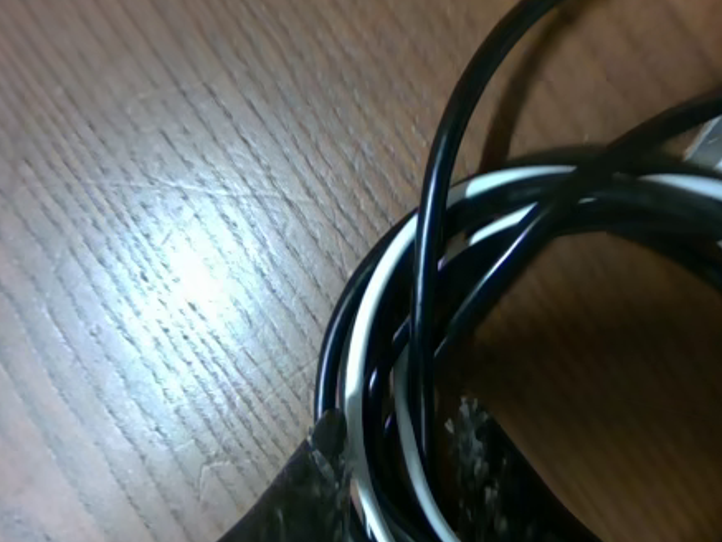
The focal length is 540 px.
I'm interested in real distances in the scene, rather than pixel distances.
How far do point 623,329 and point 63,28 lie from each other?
0.445 ft

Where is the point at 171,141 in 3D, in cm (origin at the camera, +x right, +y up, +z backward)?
(-4.1, 2.8, -11.9)

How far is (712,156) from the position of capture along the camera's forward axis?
0.303 ft

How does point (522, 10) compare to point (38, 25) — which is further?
point (38, 25)

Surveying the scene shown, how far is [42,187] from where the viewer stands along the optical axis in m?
0.13

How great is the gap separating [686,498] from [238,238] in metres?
0.11

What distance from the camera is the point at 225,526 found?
0.445ft

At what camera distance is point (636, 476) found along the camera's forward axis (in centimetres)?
11.3

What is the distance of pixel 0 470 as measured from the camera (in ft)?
0.48

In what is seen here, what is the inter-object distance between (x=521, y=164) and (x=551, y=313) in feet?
0.10

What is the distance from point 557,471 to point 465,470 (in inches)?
2.08

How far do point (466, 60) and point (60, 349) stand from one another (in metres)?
0.12

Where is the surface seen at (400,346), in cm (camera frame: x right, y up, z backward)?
(0.8, -1.5, -10.6)

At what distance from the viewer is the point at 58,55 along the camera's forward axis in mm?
120

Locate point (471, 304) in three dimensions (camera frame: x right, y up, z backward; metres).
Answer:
(0.021, -0.006, -0.101)

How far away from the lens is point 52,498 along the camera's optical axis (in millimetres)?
144

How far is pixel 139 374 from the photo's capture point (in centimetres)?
13.2

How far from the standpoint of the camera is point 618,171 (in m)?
0.09

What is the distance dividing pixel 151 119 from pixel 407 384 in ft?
0.26

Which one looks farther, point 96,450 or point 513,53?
point 96,450

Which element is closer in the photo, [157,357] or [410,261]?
[410,261]
